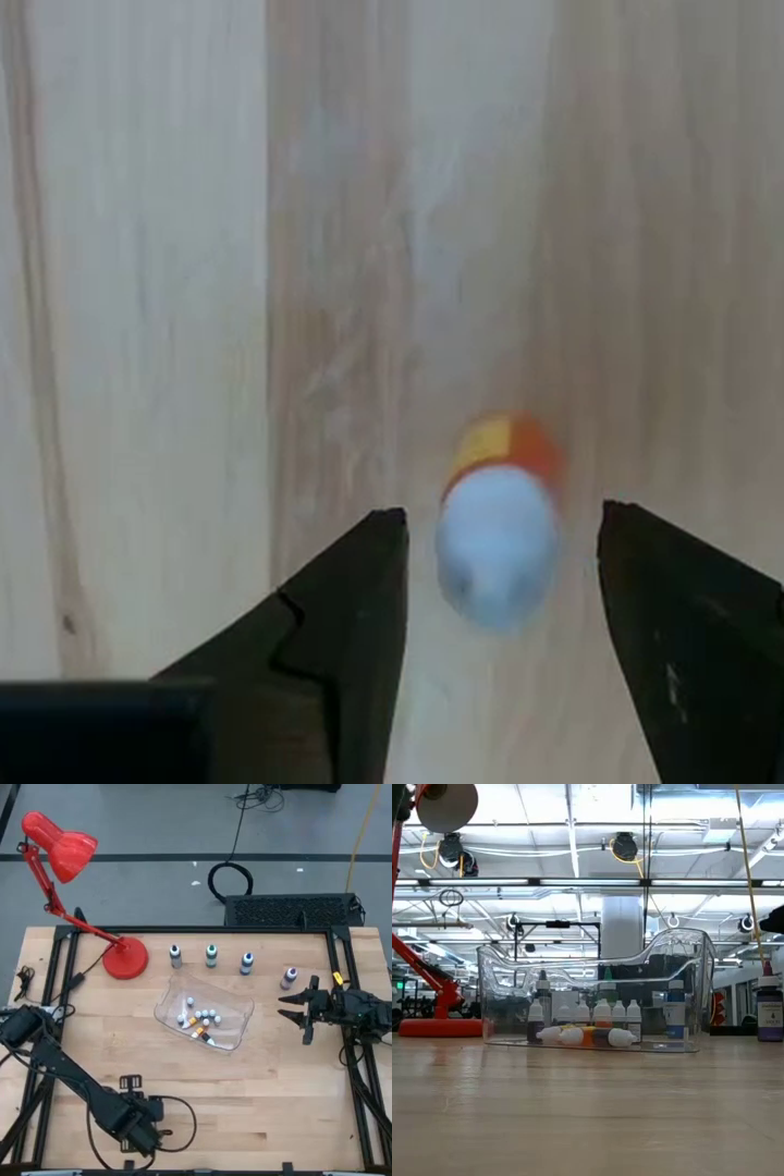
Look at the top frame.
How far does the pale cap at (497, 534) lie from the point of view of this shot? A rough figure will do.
That's 10 centimeters.
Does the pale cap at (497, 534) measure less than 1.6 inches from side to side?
Yes.
